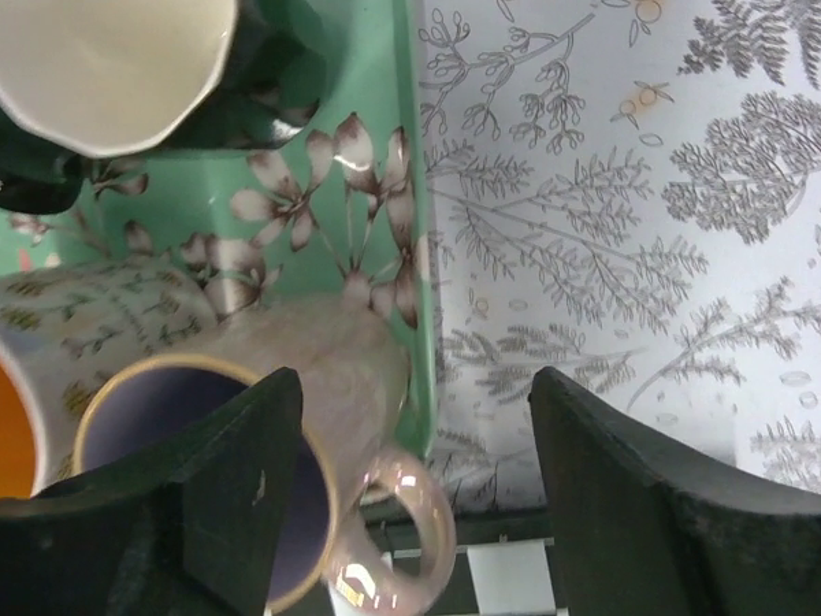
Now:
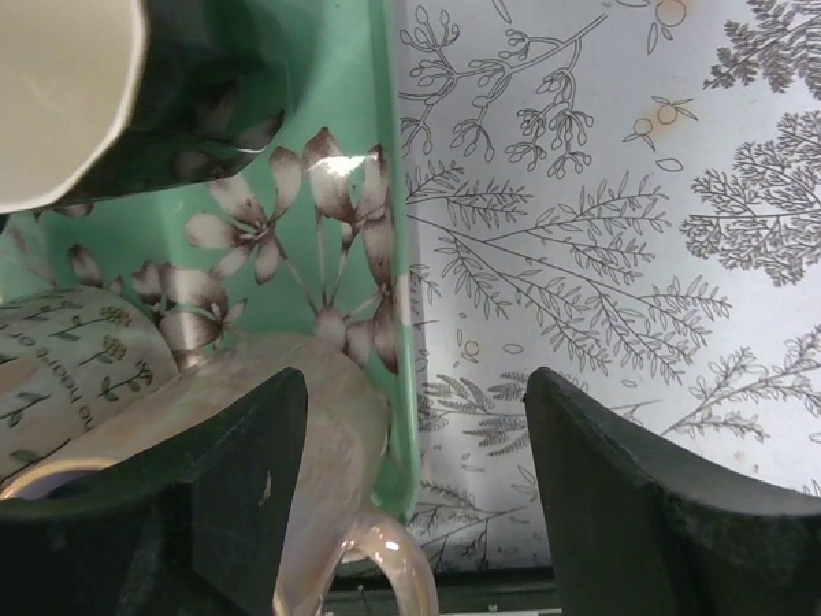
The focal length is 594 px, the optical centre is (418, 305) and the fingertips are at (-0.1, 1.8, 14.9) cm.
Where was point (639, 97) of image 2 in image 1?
[623, 83]
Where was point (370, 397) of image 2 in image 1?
[391, 352]
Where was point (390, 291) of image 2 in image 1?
[410, 255]
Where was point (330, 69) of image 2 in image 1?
[358, 63]
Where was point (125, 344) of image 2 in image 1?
[178, 300]
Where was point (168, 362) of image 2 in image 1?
[213, 321]
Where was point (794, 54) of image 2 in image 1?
[752, 44]
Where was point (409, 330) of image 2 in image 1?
[428, 289]
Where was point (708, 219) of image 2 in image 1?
[685, 186]
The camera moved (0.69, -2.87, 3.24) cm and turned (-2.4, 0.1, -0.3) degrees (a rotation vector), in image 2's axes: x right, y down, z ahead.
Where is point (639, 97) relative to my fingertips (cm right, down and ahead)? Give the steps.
Same point in image 1: (623, 83)
Lens distortion: small
With the camera's turn undone = (623, 83) rotated by (2.4, -0.1, 0.3) degrees = (627, 55)
Shift in y = 55 - 97 = -42 px
Pixels from centre = 55 - 305 = -250 px
Depth = (focal length × move down - pixels from centre × move ahead) / shift = (594 × (-2.87) - (-250) × 3.24) / (-42) = (-1704.78 - (-810)) / (-42) = -894.78 / (-42) = 21.3 cm
Right of the camera = (x - centre x) × depth / focal length = (639 - 418) × 21.3 / 594 = 7.9 cm
Down from the camera = (y - centre y) × depth / focal length = (97 - 305) × 21.3 / 594 = -7.5 cm
Offset = (right, down, depth) - fingertips = (7.9, -7.5, 21.3) - (-0.1, 1.8, 14.9) = (8.0, -9.3, 6.4) cm
Between the fingers? no
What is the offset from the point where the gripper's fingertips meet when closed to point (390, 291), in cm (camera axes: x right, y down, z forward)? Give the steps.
Same point in image 1: (410, 255)
Lens distortion: small
With the camera's turn undone = (410, 255) rotated by (2.4, -0.1, 0.3) degrees = (409, 230)
Shift in y = 230 - 291 = -61 px
Pixels from centre = 230 - 305 = -75 px
Depth = (focal length × move down - pixels from centre × move ahead) / shift = (594 × (-2.87) - (-75) × 3.24) / (-61) = (-1704.78 - (-243)) / (-61) = -1461.78 / (-61) = 24.0 cm
Right of the camera = (x - centre x) × depth / focal length = (390 - 418) × 24.0 / 594 = -1.1 cm
Down from the camera = (y - centre y) × depth / focal length = (291 - 305) × 24.0 / 594 = -0.6 cm
Offset = (right, down, depth) - fingertips = (-1.1, -0.6, 24.0) - (-0.1, 1.8, 14.9) = (-1.0, -2.4, 9.1) cm
Between the fingers? no
